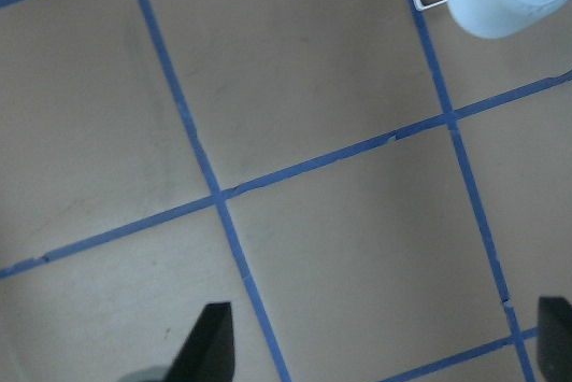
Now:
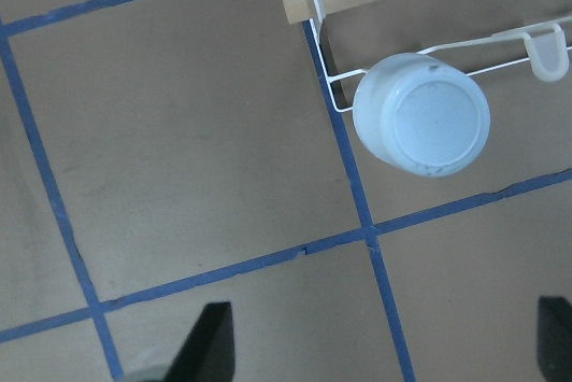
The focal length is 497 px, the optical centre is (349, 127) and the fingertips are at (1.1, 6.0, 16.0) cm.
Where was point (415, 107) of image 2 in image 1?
out of view
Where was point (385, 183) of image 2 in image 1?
[462, 73]
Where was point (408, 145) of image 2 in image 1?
out of view
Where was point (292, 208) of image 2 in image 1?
[383, 99]
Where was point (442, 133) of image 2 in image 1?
out of view
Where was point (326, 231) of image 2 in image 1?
[413, 118]
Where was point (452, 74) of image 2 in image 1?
out of view
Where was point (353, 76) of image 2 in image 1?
out of view
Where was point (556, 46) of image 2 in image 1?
out of view
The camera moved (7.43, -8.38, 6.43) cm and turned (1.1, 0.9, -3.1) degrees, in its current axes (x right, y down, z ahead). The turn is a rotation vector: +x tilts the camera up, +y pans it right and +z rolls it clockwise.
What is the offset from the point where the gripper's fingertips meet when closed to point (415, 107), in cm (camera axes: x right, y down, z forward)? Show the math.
In image 1: out of view, so can't triangulate
Estimated depth: about 25.3 cm
Right of the camera = (x - centre x) * depth / focal length = (415 - 349) * 25.3 / 497 = 3.4 cm
Down from the camera = (y - centre y) * depth / focal length = (107 - 127) * 25.3 / 497 = -1.0 cm
Offset = (right, down, depth) - fingertips = (3.4, -1.0, 25.3) - (1.1, 6.0, 16.0) = (2.3, -7.0, 9.3) cm
Would the fingertips close on that exact spot? no
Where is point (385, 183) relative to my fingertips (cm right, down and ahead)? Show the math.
In image 1: (462, 73)
Lens distortion: small
Corrected for the turn = (462, 73) rotated by (-1.1, -0.9, 3.1) degrees = (456, 89)
Parallax in y = 89 - 183 = -94 px
Pixels from centre = 89 - 127 = -38 px
Depth = (focal length * move down - pixels from centre * move ahead) / parallax = (497 * (-8.38) - (-38) * 6.43) / (-94) = (-4164.86 - (-244.34)) / (-94) = -3920.52 / (-94) = 41.7 cm
Right of the camera = (x - centre x) * depth / focal length = (385 - 349) * 41.7 / 497 = 3.0 cm
Down from the camera = (y - centre y) * depth / focal length = (183 - 127) * 41.7 / 497 = 4.7 cm
Offset = (right, down, depth) - fingertips = (3.0, 4.7, 41.7) - (1.1, 6.0, 16.0) = (1.9, -1.3, 25.7) cm
Would the fingertips close on that exact spot? no
